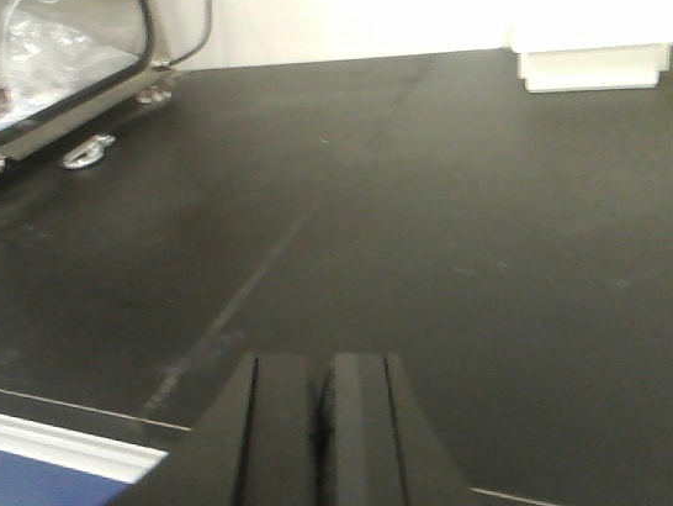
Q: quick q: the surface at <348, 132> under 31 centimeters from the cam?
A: No
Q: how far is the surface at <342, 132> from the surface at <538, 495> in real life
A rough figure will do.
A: Roughly 52 centimeters.
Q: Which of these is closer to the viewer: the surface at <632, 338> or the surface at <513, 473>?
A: The surface at <513, 473> is closest.
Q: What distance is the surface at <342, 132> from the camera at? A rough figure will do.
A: Looks like 71 centimeters.
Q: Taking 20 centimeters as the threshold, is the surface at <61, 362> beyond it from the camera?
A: Yes
